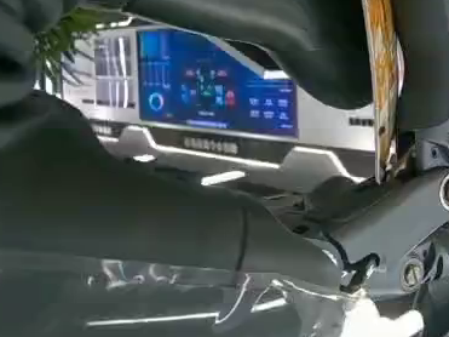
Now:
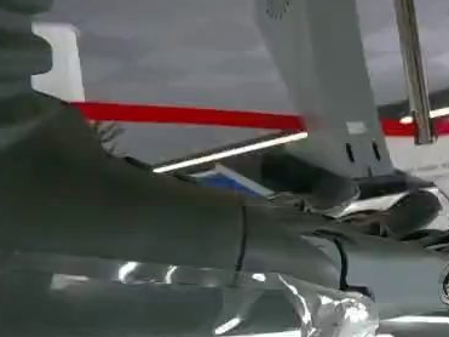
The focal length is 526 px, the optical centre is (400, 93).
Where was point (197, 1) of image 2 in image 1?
out of view
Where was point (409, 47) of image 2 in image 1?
out of view
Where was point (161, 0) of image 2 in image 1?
out of view
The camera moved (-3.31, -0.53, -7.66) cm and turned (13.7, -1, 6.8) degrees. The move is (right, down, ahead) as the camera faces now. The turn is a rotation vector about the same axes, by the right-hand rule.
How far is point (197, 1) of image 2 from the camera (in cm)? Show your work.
Match in image 1: out of view, so can't triangulate
Depth ≈ 257.4 cm
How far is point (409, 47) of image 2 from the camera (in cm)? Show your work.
Match in image 1: out of view, so can't triangulate
Depth ≈ 163.3 cm
